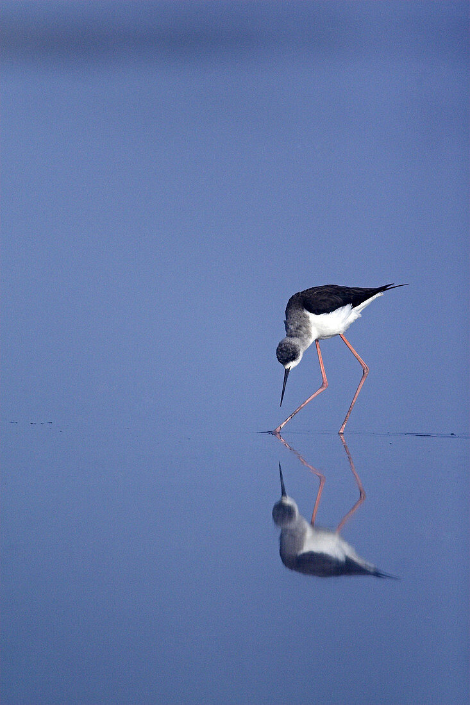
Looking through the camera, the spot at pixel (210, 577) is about 1.020 m away.
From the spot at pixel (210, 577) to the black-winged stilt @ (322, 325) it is 0.869 m.
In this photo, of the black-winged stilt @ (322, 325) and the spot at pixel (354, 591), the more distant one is the black-winged stilt @ (322, 325).
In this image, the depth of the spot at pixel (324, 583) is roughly 1.012 m.
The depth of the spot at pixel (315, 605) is 0.983 m.
